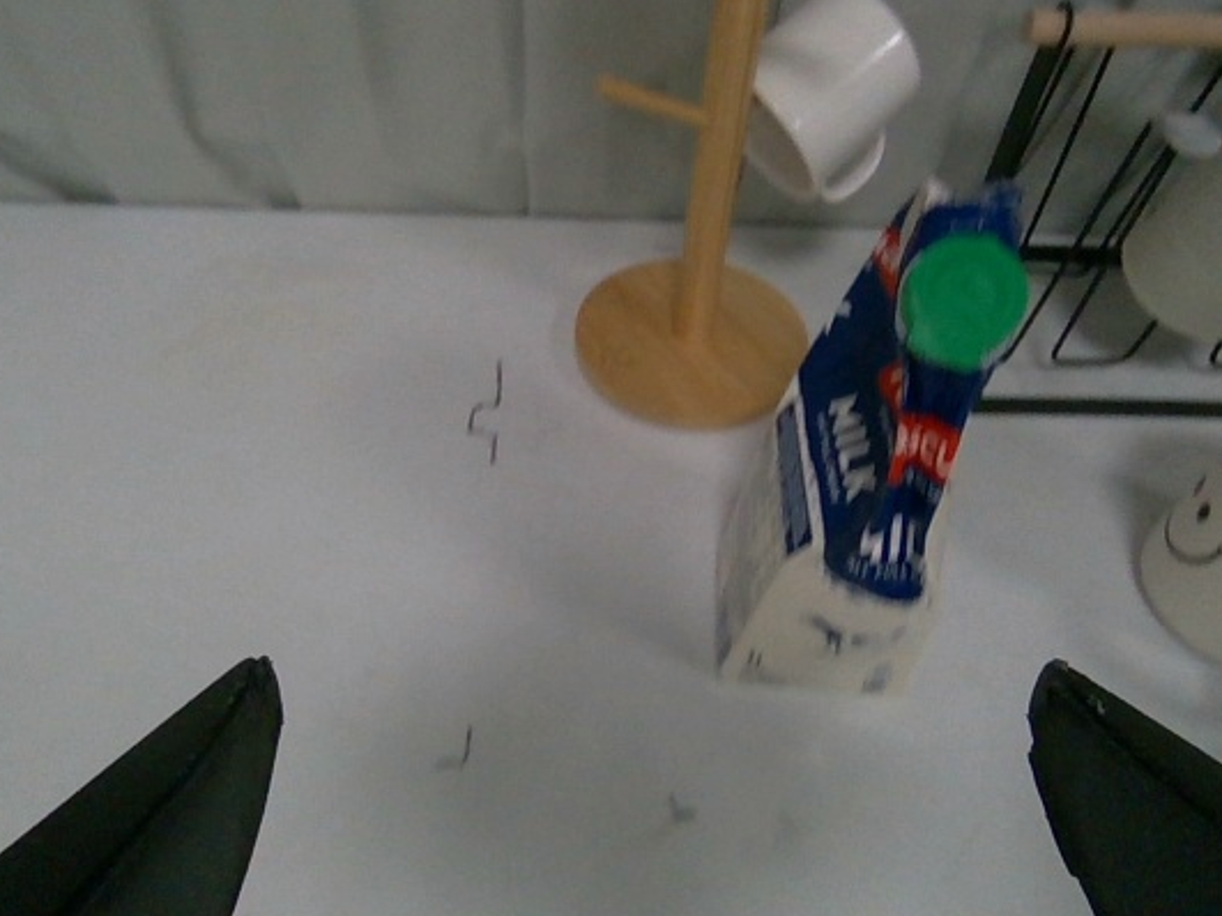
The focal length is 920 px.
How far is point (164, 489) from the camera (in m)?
0.451
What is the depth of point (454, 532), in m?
0.433
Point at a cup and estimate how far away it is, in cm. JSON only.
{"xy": [838, 70], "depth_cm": 38.6}
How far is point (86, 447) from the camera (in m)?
0.469
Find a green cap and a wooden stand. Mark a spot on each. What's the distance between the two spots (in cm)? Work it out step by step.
Green cap: pixel (965, 293), depth ≈ 23.2 cm
Wooden stand: pixel (689, 344), depth ≈ 48.7 cm
Difference across the image ≈ 4.0 cm
Depth difference = 48.7 − 23.2 = 25.5 cm
Straight-line distance = √(difference across the image² + depth difference²) = √(4.0² + 25.5²) = 25.8 cm
